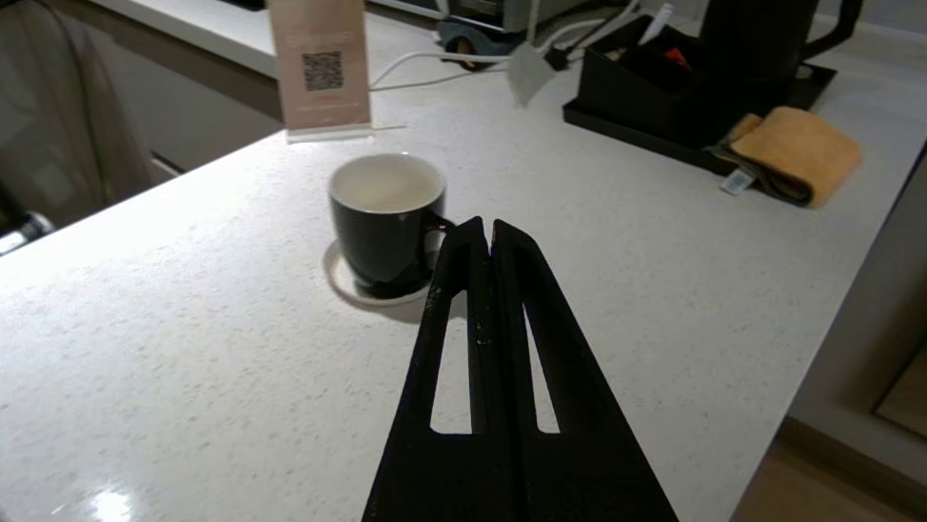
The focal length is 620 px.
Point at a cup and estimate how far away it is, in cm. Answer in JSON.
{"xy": [384, 188], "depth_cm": 51.4}
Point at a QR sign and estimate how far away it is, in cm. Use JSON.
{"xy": [322, 64], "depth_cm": 67.5}
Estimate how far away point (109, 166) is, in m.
1.687
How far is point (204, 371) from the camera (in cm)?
45.5
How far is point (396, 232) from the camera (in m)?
0.462
